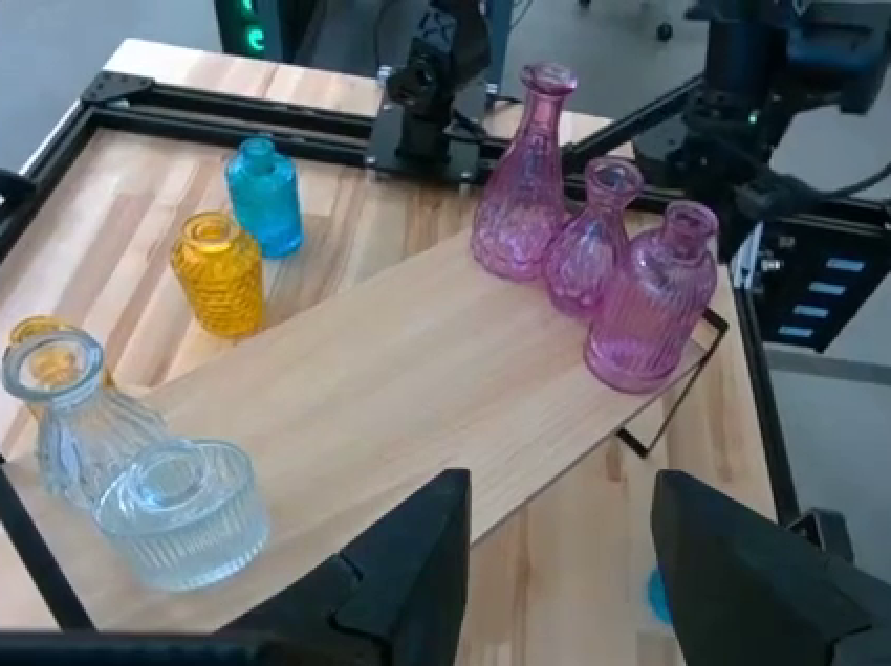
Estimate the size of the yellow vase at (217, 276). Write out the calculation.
Real size ≈ 10.9 cm
Opposite edges: (214, 212), (221, 335)
Size in pixels = √((221 − 214)² + (335 − 212)²) = 123 px
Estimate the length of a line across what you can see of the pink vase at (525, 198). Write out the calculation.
Real size ≈ 14.9 cm
Opposite edges: (500, 276), (569, 69)
Size in pixels = √((569 − 500)² + (276 − 69)²) = 218 px
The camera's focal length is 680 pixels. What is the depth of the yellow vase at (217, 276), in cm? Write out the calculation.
Depth = focal length × real size ÷ size in pixels = 680 × 10.9 ÷ 123 = 60.3 cm
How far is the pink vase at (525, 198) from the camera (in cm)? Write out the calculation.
Depth = focal length × real size ÷ size in pixels = 680 × 14.9 ÷ 218 = 46.5 cm
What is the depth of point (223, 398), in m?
0.411
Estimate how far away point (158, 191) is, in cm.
70.7
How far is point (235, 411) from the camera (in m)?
0.407
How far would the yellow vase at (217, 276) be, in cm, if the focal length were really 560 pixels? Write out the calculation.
Depth = focal length × real size ÷ size in pixels = 560 × 10.9 ÷ 123 = 49.6 cm
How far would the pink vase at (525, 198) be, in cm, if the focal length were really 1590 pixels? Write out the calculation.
Depth = focal length × real size ÷ size in pixels = 1590 × 14.9 ÷ 218 = 108.7 cm
